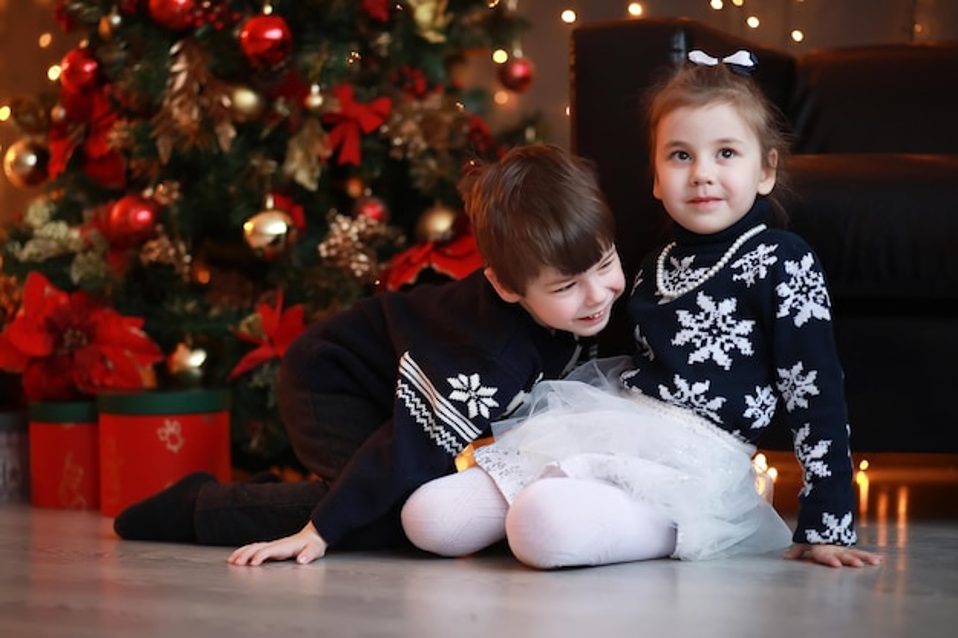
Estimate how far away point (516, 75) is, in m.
2.35
